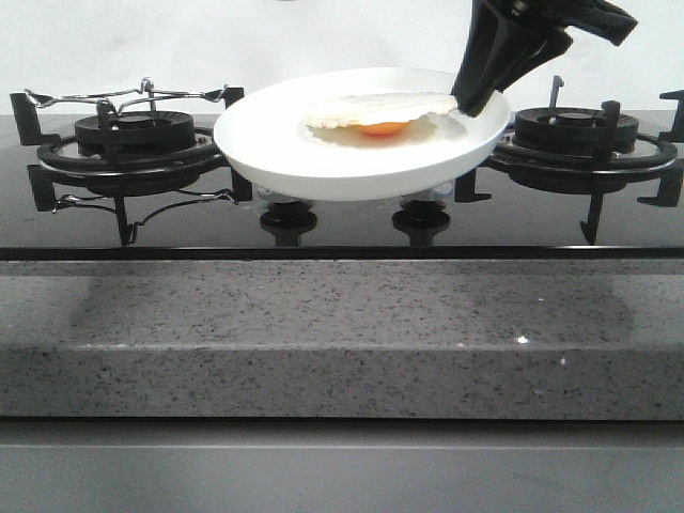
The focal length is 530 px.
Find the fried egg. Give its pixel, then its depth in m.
(376, 114), 0.303 m
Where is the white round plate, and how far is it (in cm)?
(262, 126), 37.8 cm
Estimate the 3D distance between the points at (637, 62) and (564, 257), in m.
0.60
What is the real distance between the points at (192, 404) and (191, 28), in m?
0.66
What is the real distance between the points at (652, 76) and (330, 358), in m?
0.76
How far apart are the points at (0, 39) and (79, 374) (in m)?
0.74
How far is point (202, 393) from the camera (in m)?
0.24
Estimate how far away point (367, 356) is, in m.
0.23
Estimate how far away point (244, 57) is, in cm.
76.1
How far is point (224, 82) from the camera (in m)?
0.77
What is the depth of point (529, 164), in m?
0.46
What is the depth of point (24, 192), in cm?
84.5
